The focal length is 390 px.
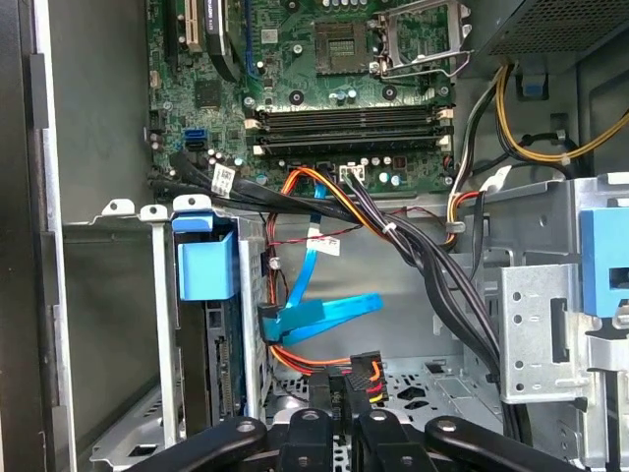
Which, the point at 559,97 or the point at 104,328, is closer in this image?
the point at 104,328

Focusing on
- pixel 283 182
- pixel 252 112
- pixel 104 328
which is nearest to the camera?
pixel 104 328

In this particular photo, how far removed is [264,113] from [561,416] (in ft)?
0.88

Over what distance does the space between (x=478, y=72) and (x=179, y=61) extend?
240mm

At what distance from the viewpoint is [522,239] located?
21.2 centimetres

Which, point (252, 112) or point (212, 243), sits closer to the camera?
point (212, 243)

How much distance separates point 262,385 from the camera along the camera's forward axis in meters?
0.21

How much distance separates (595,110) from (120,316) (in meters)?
0.38

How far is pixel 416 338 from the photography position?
332 mm

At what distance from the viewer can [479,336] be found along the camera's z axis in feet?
0.67

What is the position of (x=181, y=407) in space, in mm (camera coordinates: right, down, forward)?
(-62, 79, 184)

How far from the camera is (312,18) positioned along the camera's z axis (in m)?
0.31

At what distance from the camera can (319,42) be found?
1.018 feet

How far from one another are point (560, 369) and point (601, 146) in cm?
20.7

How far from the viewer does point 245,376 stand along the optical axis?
0.656 feet

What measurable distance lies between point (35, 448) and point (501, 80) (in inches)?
14.10

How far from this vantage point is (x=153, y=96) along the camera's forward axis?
314 mm

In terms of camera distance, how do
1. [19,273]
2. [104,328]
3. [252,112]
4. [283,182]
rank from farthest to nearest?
[283,182] → [252,112] → [104,328] → [19,273]

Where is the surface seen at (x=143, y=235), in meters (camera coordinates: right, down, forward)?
(-0.130, -0.004, 0.301)

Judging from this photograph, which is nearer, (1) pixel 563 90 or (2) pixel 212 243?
(2) pixel 212 243

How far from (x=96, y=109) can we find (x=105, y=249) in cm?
8.5

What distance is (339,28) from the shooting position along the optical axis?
1.015 feet

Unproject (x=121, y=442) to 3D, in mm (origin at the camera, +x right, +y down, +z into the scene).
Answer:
(-96, 102, 195)
